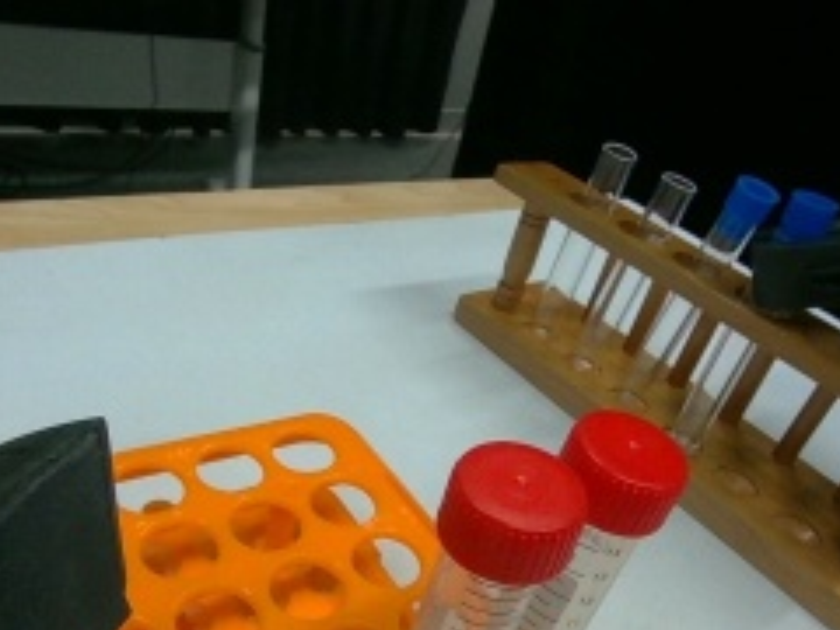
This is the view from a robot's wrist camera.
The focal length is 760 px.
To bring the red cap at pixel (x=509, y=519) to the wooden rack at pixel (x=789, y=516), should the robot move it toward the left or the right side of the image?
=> right
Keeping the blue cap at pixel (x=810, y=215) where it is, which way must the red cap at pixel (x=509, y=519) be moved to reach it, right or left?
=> right
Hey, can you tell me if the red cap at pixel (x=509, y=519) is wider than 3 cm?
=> No
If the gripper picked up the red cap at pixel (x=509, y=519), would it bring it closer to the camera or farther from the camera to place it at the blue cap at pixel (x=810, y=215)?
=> farther
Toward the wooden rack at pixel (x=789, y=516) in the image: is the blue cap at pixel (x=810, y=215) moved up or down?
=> down
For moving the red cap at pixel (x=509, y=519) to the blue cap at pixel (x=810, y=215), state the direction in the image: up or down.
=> up
